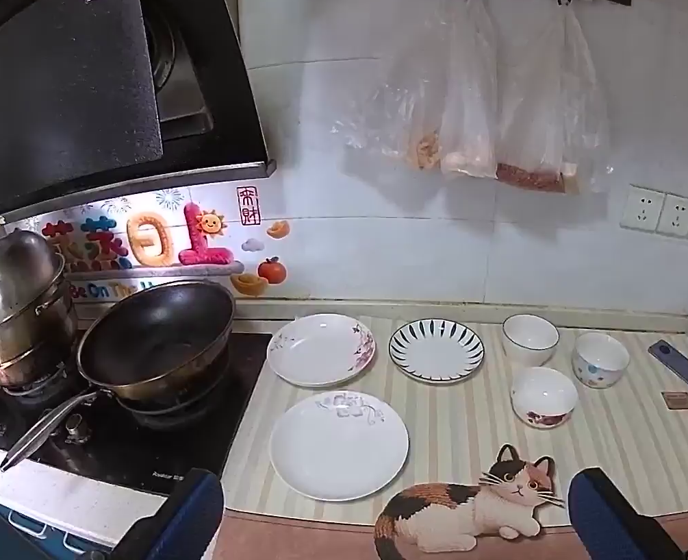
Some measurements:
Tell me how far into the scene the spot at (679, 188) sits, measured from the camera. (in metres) Approximately 0.645 m.
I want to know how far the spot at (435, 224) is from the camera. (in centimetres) I'd say 79.3 cm.
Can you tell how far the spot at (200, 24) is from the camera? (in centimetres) That's 48.3 cm.
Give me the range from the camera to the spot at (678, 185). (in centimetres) Looks like 64.3 cm.
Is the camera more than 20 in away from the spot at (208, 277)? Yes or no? yes
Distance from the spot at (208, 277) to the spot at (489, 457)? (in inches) I'd say 27.3 in.
